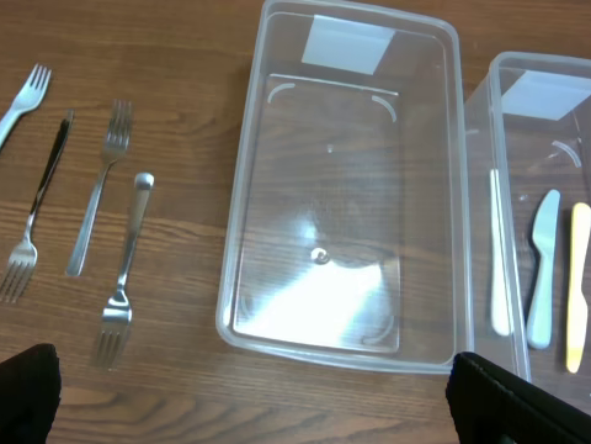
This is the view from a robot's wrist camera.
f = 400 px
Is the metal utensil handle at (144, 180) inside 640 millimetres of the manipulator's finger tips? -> Yes
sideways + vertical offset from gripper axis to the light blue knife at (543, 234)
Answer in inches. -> Aligning the claw with the light blue knife at (543, 234) in the tool frame takes 11.7 inches to the right and 4.7 inches down.
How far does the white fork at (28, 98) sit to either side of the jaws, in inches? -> I'd say 9.5 inches to the left.
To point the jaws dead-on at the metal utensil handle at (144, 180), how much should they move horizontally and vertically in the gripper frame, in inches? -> The gripper should go 4.5 inches to the left and 2.6 inches down.
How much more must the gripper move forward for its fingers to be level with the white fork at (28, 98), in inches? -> 14.3 inches more.
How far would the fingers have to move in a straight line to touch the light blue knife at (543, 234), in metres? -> Close to 0.433 metres.
